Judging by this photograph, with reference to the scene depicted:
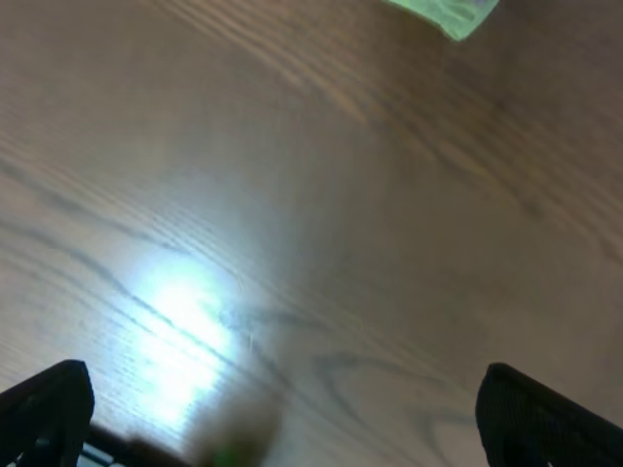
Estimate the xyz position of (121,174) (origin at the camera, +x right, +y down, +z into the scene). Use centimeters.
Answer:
(-17.6, -5.5, 37.7)

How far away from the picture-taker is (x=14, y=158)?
1.217 feet

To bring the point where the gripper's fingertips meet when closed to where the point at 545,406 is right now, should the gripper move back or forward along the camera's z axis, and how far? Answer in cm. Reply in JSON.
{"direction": "back", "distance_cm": 2.0}

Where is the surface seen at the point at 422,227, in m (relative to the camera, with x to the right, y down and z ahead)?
(0.100, -0.005, 0.394)

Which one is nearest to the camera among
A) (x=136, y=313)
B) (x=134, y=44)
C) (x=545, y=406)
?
(x=545, y=406)

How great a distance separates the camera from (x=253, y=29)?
367mm

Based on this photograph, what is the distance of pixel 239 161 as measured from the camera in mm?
380

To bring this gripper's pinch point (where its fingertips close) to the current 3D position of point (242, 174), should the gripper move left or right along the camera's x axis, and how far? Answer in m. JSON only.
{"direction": "left", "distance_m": 0.056}

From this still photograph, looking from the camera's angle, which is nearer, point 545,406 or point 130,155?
point 545,406

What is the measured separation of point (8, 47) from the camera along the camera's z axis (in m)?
0.359

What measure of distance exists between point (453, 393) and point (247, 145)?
1.002 ft

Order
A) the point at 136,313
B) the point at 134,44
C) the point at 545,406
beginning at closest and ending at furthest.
the point at 545,406
the point at 134,44
the point at 136,313

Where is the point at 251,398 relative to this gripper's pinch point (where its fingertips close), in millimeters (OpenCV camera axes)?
(-51, 128, 312)

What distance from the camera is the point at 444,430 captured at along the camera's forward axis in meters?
0.418

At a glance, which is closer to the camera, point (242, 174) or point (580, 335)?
point (242, 174)

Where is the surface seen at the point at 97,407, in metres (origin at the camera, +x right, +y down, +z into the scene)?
(-0.213, 0.174, 0.403)

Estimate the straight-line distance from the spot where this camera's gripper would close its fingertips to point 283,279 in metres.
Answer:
0.300

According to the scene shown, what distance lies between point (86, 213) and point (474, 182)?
1.176ft

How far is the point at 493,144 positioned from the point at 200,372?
34.5cm

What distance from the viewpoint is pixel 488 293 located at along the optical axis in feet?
1.324

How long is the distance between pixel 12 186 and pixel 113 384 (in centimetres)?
21.4

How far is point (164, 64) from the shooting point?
367 mm

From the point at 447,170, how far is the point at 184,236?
24.7cm

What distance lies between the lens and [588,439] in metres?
0.065

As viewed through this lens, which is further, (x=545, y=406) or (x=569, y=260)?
(x=569, y=260)

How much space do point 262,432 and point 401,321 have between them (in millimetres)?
175

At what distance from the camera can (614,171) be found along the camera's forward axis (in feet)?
1.296
